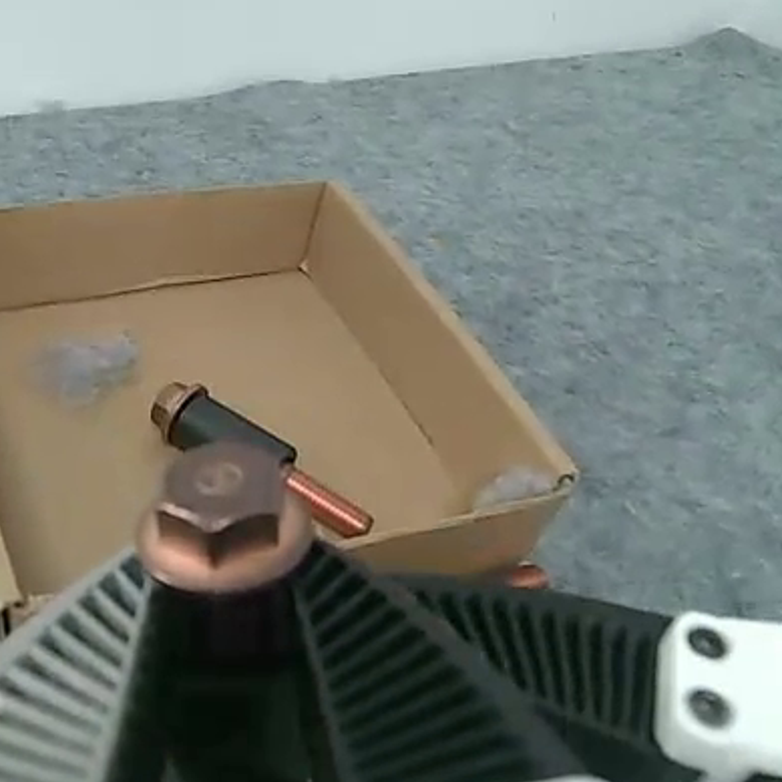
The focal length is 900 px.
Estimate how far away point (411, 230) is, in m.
0.389
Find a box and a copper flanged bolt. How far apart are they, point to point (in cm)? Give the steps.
Box: at (274, 296), depth ≈ 33.6 cm
Copper flanged bolt: at (224, 529), depth ≈ 9.8 cm
Gap across the image ≈ 6.0 cm
Depth gap = 33.6 − 9.8 = 23.8 cm
Distance = √(gap across the image² + depth gap²) = √(6.0² + 23.8²) = 24.5 cm
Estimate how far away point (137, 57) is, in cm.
42.1
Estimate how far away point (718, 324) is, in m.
0.372
